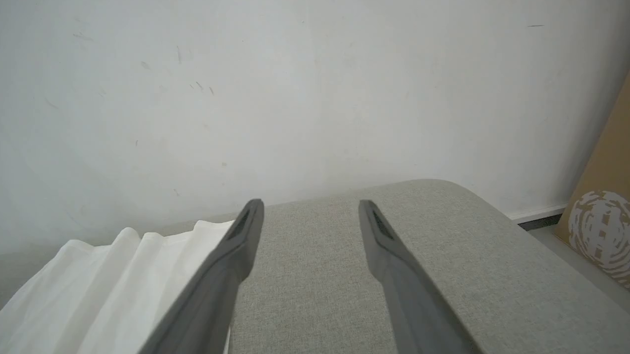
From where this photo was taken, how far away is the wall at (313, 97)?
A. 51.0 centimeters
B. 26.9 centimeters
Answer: A
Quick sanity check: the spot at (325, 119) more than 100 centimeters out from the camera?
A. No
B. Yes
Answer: A
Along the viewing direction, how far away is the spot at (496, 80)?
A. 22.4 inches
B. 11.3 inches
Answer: A
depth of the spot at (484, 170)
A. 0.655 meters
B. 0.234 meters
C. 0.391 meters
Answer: A
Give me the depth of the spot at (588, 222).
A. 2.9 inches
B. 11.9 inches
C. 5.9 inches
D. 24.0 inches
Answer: D
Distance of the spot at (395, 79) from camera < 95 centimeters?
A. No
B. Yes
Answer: B
